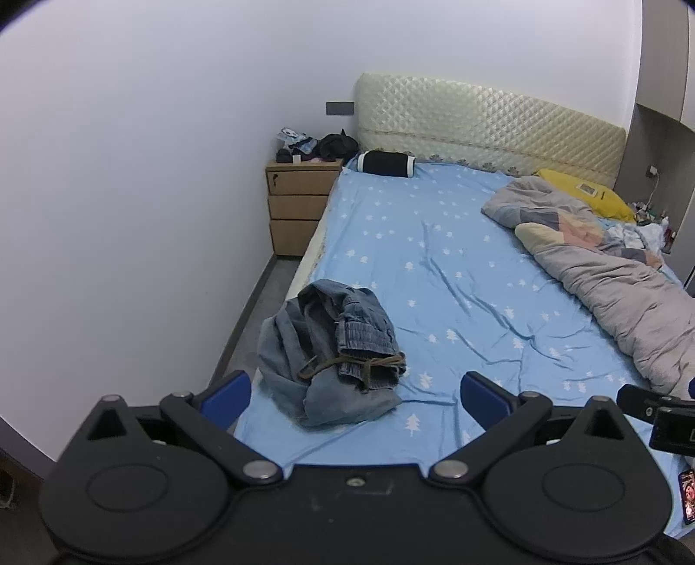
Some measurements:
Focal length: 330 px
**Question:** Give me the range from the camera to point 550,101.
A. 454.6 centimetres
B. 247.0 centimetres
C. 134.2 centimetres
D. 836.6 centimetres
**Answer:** C.

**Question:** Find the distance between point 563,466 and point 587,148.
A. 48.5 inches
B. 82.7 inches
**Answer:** B.

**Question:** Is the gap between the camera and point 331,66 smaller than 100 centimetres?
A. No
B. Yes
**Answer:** A.

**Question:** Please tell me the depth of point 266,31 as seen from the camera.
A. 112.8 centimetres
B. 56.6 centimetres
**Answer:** A.

